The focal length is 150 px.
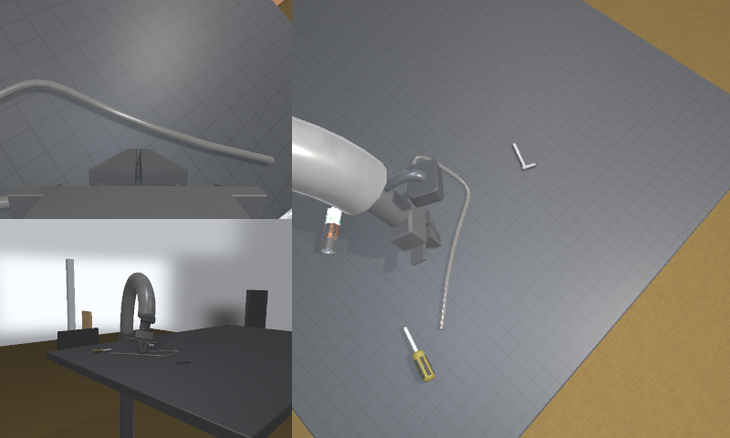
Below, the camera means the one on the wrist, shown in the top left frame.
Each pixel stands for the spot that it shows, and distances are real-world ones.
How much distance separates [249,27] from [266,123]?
0.399ft

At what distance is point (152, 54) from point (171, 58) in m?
0.02

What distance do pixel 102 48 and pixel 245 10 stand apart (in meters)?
0.19

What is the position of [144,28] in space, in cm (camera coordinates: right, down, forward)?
(-0.2, -8.7, 15.7)

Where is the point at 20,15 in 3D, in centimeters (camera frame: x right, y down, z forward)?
(-11.4, -8.7, 13.1)

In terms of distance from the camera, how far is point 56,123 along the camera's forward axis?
11.8 centimetres

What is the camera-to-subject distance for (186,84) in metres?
0.15

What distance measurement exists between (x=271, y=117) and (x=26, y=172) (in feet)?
0.78

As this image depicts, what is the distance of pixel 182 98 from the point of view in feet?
0.49

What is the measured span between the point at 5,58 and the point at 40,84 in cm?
4.1

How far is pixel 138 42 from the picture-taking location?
151 mm

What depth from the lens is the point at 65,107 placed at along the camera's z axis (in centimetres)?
12.2

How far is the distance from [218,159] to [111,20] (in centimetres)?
17.3

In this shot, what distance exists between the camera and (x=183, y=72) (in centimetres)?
15.6

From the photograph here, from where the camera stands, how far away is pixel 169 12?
169 millimetres

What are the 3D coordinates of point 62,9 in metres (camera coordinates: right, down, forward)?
(-0.081, -0.098, 0.141)

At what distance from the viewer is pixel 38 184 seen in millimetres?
106

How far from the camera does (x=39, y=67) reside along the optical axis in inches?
4.89
